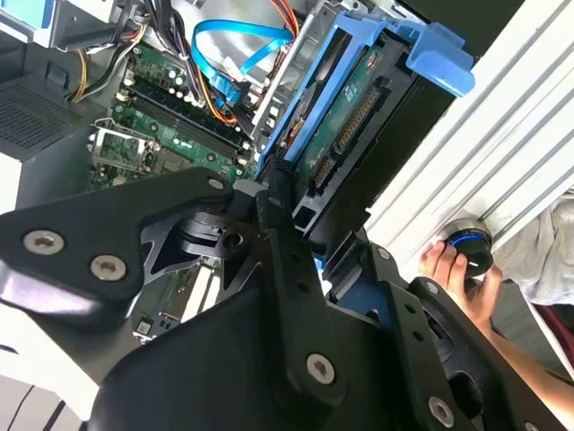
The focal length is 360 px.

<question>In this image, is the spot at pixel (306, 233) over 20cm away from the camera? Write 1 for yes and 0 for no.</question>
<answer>0</answer>
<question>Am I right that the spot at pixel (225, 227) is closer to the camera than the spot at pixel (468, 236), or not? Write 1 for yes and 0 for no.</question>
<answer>1</answer>
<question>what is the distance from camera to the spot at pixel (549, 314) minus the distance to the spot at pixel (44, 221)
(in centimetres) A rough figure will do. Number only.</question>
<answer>81</answer>
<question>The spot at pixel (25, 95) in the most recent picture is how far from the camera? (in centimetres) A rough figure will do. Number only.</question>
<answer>37</answer>
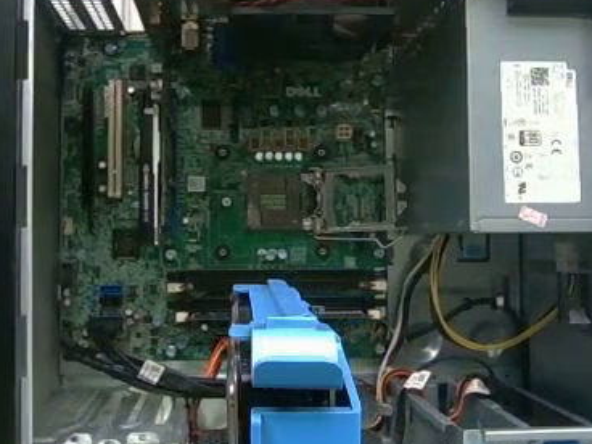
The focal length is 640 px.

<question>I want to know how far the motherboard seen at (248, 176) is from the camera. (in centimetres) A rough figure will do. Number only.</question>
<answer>48</answer>
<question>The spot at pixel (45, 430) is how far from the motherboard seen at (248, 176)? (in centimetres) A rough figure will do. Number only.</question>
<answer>22</answer>
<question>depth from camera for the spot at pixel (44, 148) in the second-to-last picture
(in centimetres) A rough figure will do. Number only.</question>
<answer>32</answer>
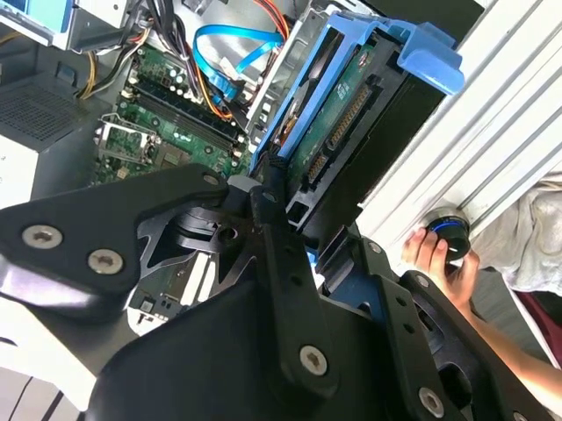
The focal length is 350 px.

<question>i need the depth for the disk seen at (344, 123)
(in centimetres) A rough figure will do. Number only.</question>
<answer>12</answer>
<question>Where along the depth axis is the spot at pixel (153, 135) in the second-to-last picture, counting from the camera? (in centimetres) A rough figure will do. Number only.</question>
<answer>40</answer>
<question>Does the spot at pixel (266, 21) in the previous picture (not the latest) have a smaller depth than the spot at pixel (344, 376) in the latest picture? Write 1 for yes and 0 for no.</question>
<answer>0</answer>
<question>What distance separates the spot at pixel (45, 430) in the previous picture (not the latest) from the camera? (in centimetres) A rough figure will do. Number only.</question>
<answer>35</answer>
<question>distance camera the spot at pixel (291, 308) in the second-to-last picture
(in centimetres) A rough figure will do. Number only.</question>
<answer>16</answer>
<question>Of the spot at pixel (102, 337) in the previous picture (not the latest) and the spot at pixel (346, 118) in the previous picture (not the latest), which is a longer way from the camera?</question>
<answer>spot at pixel (346, 118) in the previous picture (not the latest)</answer>
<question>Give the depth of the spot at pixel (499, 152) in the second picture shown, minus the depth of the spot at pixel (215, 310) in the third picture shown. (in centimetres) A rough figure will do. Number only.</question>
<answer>28</answer>
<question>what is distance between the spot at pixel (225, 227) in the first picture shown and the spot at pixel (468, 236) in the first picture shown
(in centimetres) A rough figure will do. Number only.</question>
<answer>44</answer>
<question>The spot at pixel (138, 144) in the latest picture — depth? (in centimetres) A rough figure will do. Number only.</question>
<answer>46</answer>
